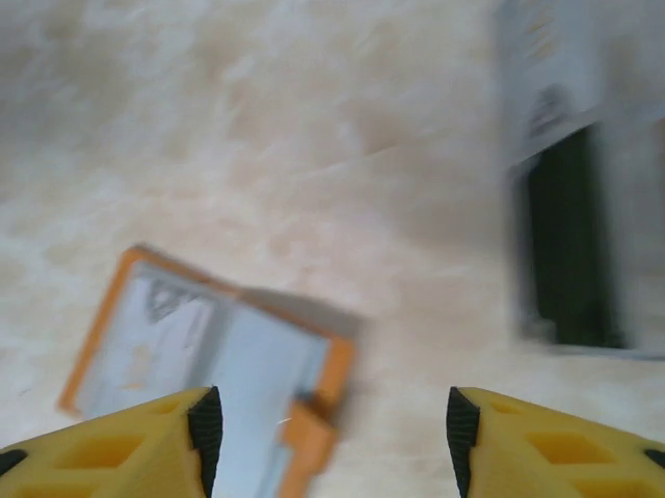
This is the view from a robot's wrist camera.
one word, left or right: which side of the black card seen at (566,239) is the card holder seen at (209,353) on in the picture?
left
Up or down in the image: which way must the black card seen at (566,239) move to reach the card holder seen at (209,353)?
down
